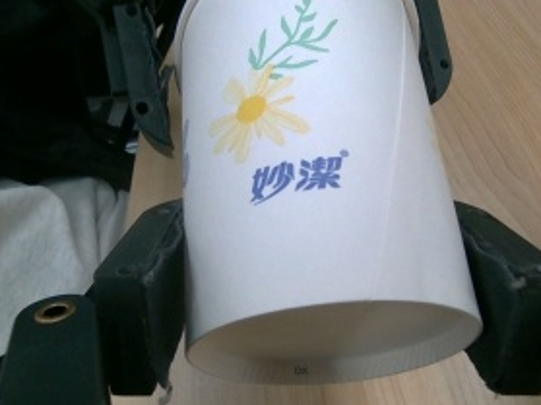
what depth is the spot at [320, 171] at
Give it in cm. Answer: It's 6.5 centimeters away.
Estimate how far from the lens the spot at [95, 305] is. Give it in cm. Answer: Around 6.3 centimeters.
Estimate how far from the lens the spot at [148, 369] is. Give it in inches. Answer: Somewhere near 2.6 inches.
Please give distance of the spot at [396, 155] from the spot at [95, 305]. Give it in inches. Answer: Around 2.1 inches.
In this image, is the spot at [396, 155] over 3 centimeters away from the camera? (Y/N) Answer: Y
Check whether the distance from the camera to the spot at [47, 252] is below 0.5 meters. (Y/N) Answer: Y
